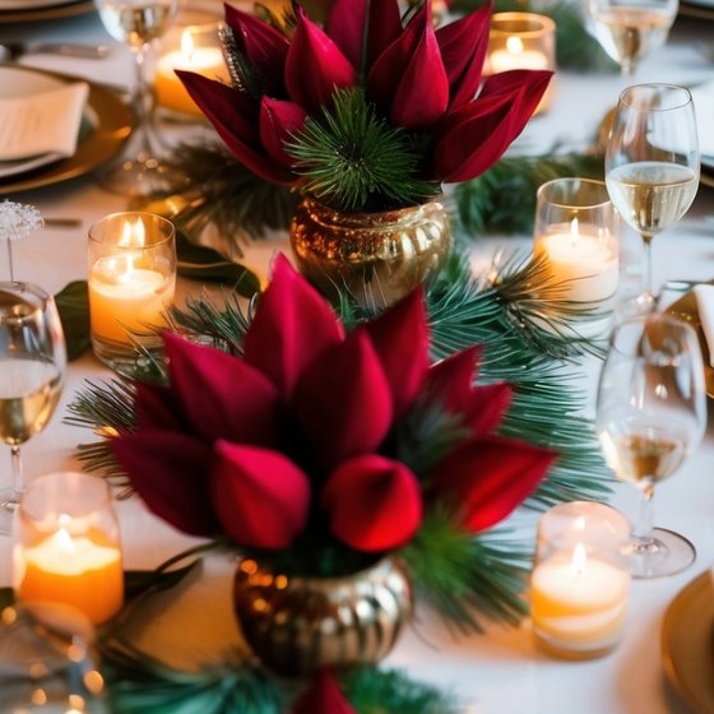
In this photo, of point 50,45 and the gold footed vase at 321,615, the one closer to the camera is the gold footed vase at 321,615.
The image puts the glass votive holder at 580,579 at a depth of 2.06 meters.
The image puts point 351,476 at a depth of 1.90 meters.
